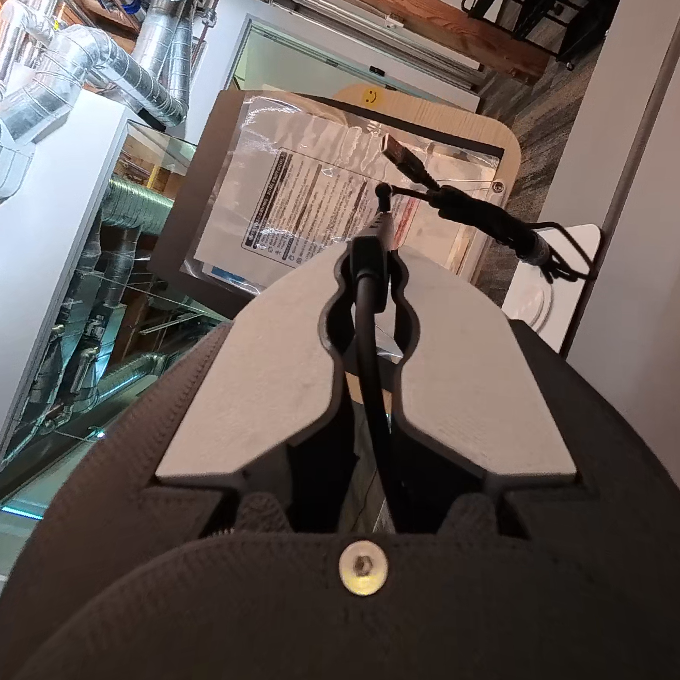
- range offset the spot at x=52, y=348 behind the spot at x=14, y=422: 0.55 meters
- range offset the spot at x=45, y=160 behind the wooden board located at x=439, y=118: 2.09 meters
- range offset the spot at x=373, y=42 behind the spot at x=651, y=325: 3.76 meters
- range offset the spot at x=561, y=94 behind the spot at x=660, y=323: 1.82 meters
